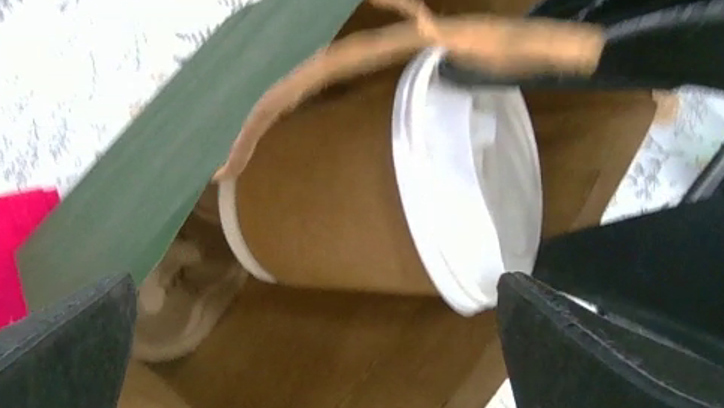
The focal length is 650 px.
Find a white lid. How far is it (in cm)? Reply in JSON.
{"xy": [463, 144], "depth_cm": 18.7}
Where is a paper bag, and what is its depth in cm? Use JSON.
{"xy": [323, 377], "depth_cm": 27.8}
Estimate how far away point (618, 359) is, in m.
0.091
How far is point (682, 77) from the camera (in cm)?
13.5
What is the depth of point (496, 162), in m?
0.209
